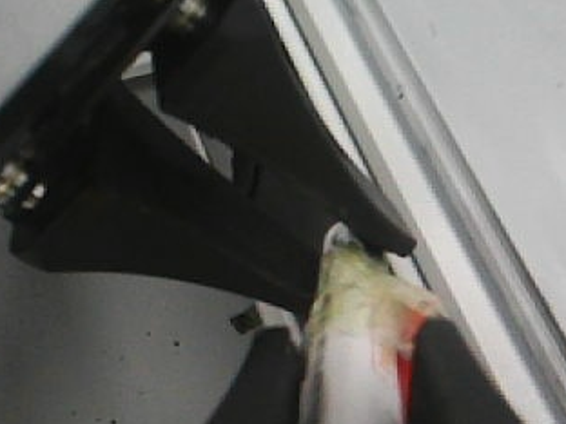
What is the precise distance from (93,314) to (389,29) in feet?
3.07

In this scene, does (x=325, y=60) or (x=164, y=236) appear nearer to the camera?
(x=164, y=236)

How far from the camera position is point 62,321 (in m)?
1.20

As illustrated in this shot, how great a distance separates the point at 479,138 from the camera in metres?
0.29

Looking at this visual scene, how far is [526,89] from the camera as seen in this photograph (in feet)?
0.84

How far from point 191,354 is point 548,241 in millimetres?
952

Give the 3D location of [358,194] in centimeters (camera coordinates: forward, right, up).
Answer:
(17.4, 1.5, 0.3)

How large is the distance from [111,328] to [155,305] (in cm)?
6.2

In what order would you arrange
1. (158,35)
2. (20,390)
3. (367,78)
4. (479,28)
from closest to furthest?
(158,35) → (479,28) → (367,78) → (20,390)

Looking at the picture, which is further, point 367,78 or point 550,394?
point 367,78

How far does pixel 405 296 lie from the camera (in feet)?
0.42

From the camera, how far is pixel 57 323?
46.99 inches

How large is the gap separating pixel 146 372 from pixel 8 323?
18.8 centimetres

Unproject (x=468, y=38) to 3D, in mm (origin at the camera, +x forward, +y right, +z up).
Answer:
(280, 60, 56)

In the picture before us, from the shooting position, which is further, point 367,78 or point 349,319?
point 367,78

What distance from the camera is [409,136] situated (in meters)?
0.36

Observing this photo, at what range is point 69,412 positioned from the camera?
113.1 centimetres

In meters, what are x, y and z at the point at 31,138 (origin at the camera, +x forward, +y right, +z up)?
(0.152, -0.041, 0.012)

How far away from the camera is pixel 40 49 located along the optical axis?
0.267 ft

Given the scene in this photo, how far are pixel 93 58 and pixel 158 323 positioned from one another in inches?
42.52

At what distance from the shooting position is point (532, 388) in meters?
0.32

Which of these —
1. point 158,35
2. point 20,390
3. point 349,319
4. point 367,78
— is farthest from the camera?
point 20,390

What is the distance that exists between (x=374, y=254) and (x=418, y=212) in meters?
0.19
